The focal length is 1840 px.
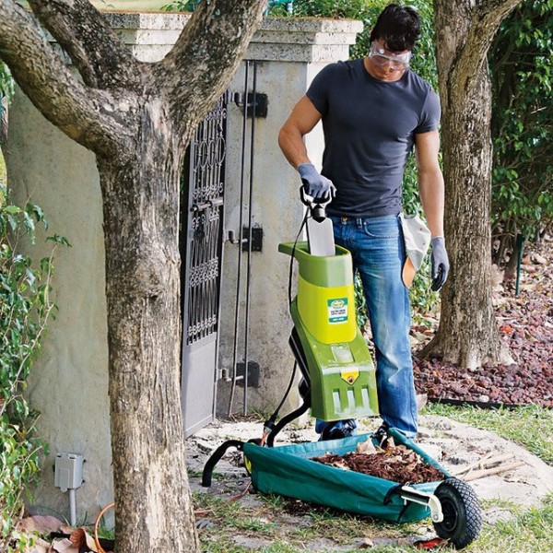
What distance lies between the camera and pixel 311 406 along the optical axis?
799 centimetres

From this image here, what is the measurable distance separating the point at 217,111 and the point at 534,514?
2623 mm

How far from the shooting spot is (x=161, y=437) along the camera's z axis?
243 inches

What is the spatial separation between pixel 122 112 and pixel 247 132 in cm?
354

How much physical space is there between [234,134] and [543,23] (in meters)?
5.70

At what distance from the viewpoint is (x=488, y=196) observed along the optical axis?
11.4 meters

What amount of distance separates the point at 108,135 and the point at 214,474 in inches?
118

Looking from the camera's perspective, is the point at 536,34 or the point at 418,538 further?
the point at 536,34

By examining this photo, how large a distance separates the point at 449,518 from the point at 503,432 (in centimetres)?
268

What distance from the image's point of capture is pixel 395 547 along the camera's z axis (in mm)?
7190

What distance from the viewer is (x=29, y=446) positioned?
7070mm

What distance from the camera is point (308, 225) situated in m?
8.05

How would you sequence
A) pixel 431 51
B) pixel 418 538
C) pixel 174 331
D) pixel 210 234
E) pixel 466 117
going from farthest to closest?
1. pixel 431 51
2. pixel 466 117
3. pixel 210 234
4. pixel 418 538
5. pixel 174 331

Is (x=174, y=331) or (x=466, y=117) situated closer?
(x=174, y=331)

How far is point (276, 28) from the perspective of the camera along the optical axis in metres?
9.02

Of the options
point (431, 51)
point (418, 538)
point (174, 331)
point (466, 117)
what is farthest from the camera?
point (431, 51)

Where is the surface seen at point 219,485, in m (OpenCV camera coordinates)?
(-0.25, 0.93, 8.25)

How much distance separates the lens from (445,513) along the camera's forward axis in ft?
23.5

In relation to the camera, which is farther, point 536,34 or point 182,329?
point 536,34

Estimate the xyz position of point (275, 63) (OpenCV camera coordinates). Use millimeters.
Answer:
(-7, -1065, 9191)

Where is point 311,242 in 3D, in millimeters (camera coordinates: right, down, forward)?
(151, -147, 8034)

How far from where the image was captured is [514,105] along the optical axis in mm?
15116

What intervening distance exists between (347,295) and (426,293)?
6.04 m
